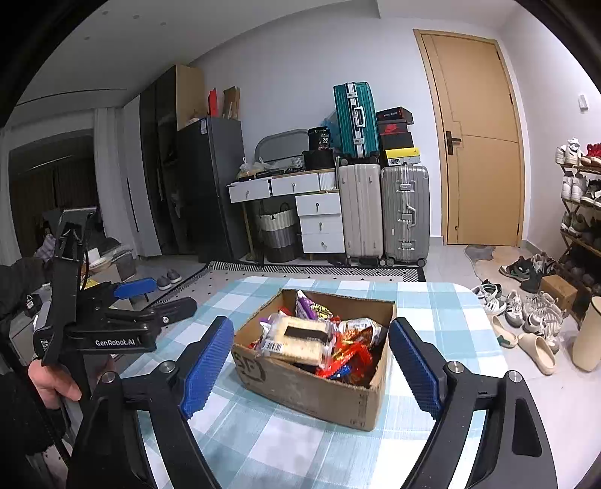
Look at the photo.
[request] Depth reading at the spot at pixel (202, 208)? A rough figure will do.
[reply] 205 cm
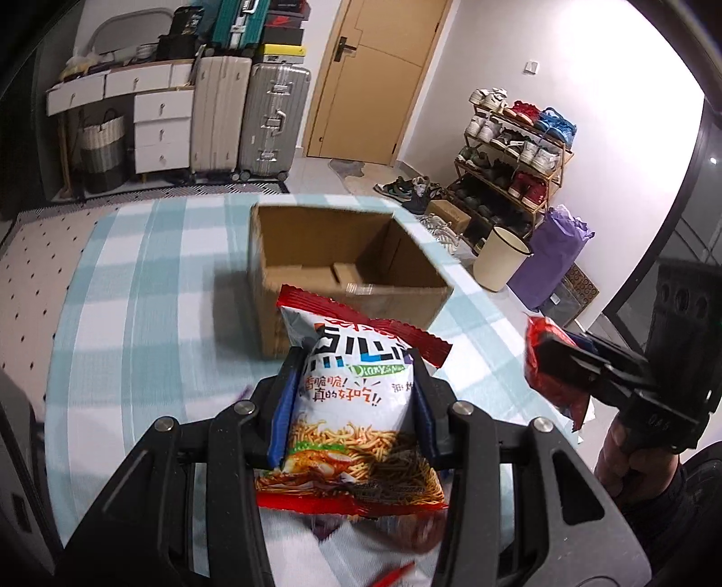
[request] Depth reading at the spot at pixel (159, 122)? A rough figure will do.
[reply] 104 cm
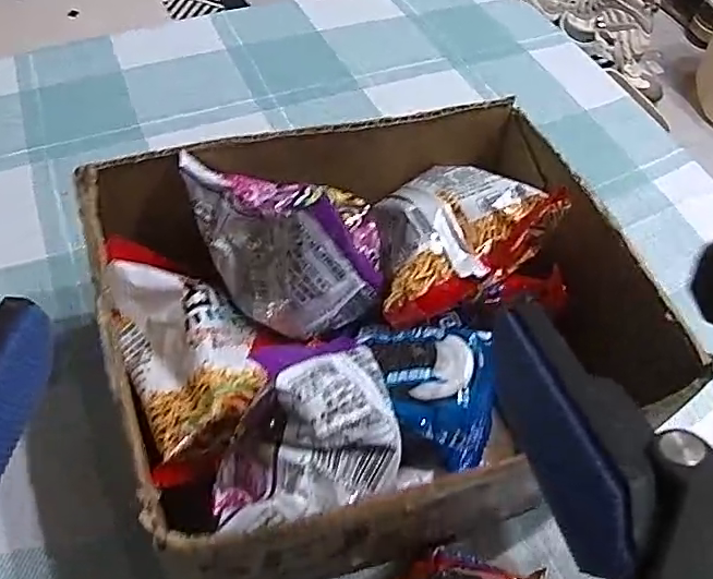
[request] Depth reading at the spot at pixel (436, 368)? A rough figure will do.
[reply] 25 cm
